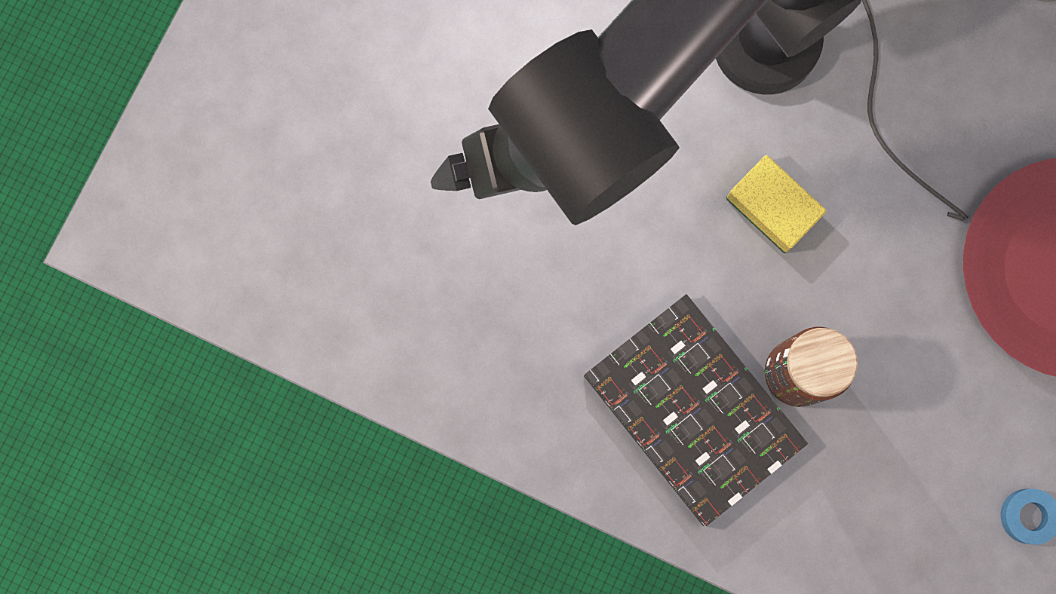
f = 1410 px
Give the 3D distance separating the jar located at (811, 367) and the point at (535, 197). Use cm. 38
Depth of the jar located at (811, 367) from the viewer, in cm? 148
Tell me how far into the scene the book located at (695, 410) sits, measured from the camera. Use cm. 159
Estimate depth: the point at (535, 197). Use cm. 165
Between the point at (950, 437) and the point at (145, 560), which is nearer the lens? point at (950, 437)
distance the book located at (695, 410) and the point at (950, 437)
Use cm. 30
